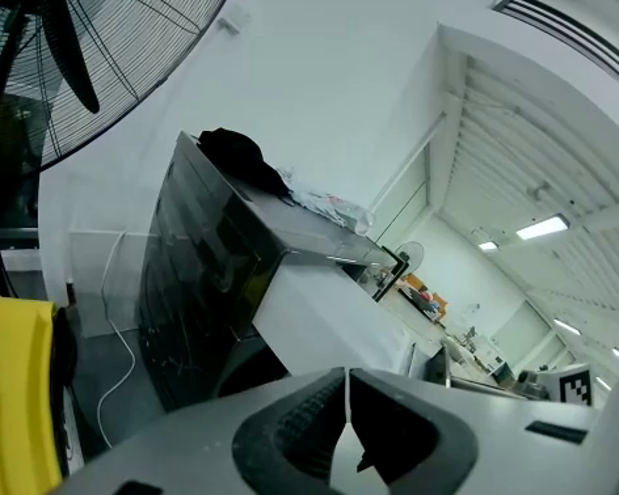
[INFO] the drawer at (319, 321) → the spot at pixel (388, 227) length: 3.92 m.
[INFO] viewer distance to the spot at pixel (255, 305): 0.22 m.
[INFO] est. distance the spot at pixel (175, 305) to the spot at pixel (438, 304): 5.89 m.
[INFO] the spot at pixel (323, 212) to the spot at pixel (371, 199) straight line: 1.80 m.
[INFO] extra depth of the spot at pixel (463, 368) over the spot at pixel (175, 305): 2.60 m.
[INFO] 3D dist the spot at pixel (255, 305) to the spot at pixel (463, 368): 4.95 m.
